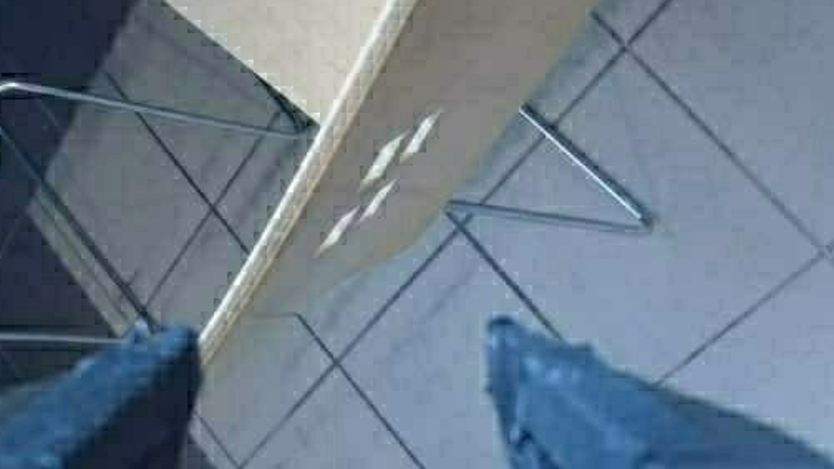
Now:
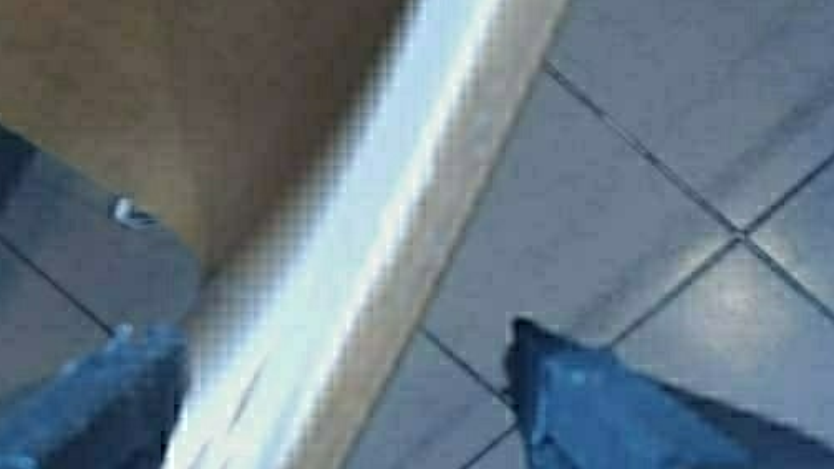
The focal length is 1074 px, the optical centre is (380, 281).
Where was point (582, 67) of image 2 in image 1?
[691, 61]
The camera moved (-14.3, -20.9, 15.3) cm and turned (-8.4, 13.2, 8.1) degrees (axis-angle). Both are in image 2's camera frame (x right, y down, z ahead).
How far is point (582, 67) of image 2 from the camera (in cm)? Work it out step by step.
Same point in image 1: (691, 61)
Lens distortion: small
With the camera's turn undone = (691, 61) rotated by (8.4, -13.2, -8.1) degrees = (398, -123)
Parallax in y = -123 - 67 = -190 px
Pixels from centre = -123 - 281 = -404 px
Depth = (focal length · move down - pixels from centre · move ahead) / parallax = (1074 · (-20.9) - (-404) · 15.3) / (-190) = (-22446.6 - (-6181.2)) / (-190) = -16265.4 / (-190) = 85.6 cm
